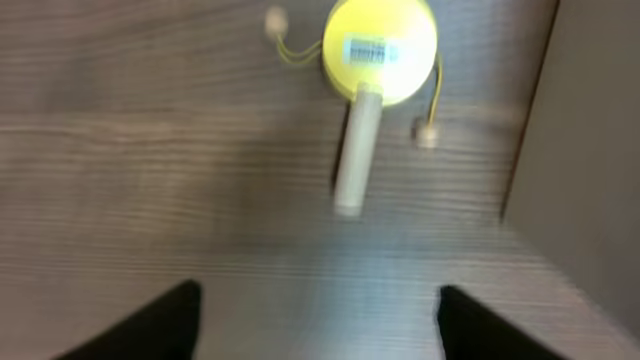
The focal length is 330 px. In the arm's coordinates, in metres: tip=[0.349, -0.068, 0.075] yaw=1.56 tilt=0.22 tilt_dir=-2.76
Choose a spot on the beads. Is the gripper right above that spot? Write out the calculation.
Beads: at (428, 134)
Going straight down, the gripper lands at: (333, 205)
Gap right in the image ≈ 0.046 m
Gap up in the image ≈ 0.039 m
Image right, in the arm's axes = (cos(yaw), sin(yaw)) = (cos(1.56), sin(1.56)) = (0.011, 1.000)
Image up, in the arm's axes = (-sin(yaw), cos(yaw)) = (-1.000, 0.011)
Move = gap right × image right + gap up × image up = 0.046 × (0.011, 1.000) + 0.039 × (-1.000, 0.011) = (-0.038, 0.046) m
New position = tip + move = (0.349, -0.068) + (-0.038, 0.046) = (0.311, -0.022) m
Distance to move = √((-0.038)² + 0.046²) = 0.060 m
Lined up (within 0.02 m)? 0.060 ≥ 0.02, so no
